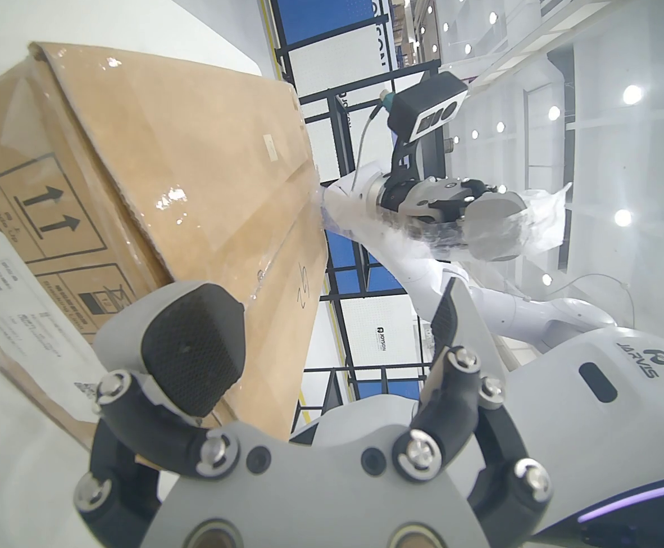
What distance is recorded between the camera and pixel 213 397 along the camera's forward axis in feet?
0.261

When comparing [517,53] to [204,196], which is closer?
[204,196]

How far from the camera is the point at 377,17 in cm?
240.6

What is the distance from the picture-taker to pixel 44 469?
0.157 metres

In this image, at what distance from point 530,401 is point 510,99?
5775 millimetres

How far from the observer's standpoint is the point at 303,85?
272.3cm

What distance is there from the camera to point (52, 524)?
0.503 feet

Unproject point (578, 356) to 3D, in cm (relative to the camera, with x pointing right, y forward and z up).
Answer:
(36.2, 39.2, -12.0)

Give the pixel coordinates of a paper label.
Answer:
(13, 307)

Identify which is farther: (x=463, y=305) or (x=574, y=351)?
(x=574, y=351)

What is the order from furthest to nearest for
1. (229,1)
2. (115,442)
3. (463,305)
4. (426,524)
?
1. (229,1)
2. (463,305)
3. (115,442)
4. (426,524)

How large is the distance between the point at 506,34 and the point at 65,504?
18.846ft

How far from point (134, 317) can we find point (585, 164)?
553.4 centimetres

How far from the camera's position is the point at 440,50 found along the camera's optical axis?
425.8cm

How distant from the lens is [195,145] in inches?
4.37

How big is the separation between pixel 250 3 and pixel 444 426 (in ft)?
10.498

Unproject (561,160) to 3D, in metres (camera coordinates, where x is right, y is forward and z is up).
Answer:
(3.473, 4.010, 1.712)

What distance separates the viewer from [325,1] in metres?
2.360
